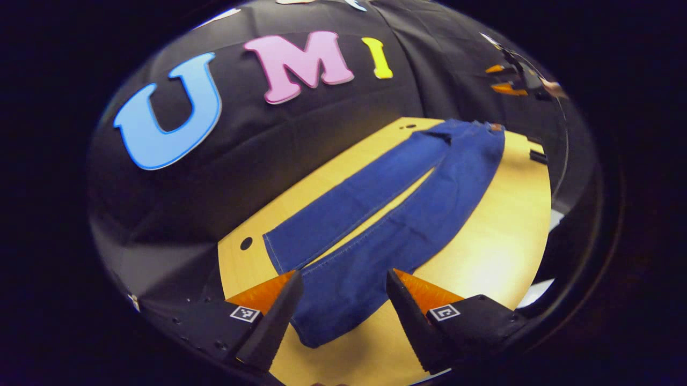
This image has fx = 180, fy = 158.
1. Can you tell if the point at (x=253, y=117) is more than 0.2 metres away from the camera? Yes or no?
Yes
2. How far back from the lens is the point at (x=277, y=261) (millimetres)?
350 millimetres
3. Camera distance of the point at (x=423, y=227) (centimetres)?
29.6 centimetres
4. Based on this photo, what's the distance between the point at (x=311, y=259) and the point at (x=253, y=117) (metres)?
0.418 metres
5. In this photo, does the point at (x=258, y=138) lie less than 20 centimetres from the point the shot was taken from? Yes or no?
No
